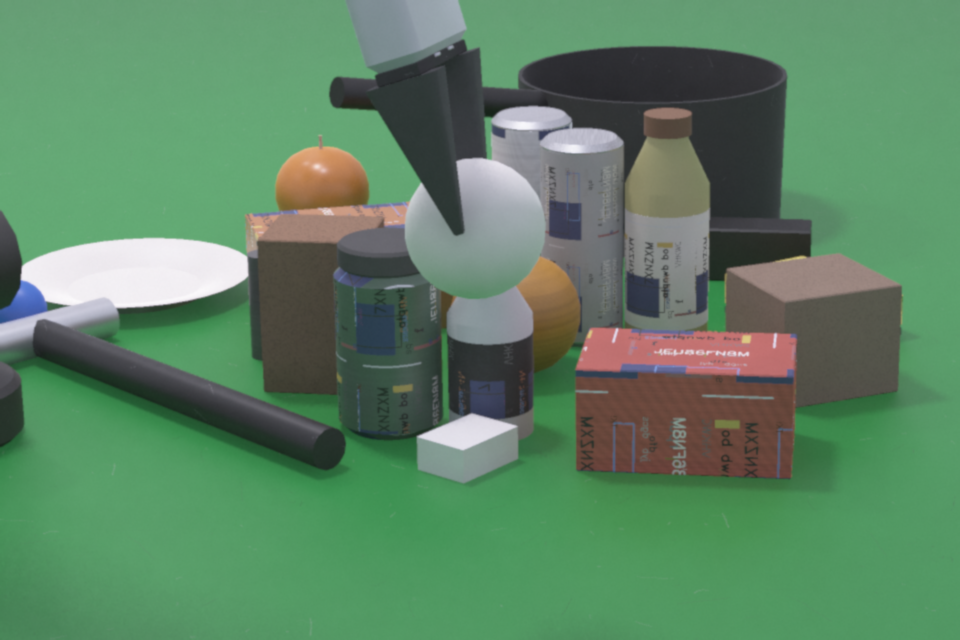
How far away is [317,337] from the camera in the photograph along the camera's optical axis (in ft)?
4.915

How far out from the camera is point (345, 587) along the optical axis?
48.67 inches

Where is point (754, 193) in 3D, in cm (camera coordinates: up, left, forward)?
(9.2, -20.0, 179.1)

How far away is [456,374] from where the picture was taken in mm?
1422

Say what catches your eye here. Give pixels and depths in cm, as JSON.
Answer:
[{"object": "can", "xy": [586, 220], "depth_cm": 155.8}, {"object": "box", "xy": [686, 403], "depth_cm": 136.0}]

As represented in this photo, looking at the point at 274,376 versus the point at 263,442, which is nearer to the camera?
the point at 263,442

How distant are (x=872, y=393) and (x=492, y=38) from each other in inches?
44.08

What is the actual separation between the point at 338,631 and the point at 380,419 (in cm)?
25.3

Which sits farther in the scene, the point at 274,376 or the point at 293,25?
the point at 293,25

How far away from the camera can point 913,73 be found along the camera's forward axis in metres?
2.347

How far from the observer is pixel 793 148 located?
6.815 feet

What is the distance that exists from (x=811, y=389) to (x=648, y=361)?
0.147 meters

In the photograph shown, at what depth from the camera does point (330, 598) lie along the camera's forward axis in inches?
48.19

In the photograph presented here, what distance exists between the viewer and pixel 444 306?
1.624 meters

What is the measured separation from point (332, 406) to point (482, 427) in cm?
13.1

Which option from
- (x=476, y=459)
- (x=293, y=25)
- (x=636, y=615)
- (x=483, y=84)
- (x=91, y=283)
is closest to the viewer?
(x=636, y=615)

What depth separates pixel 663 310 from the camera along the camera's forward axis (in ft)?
5.135

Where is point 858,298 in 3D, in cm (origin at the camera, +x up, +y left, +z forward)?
(1.3, -22.6, 146.8)
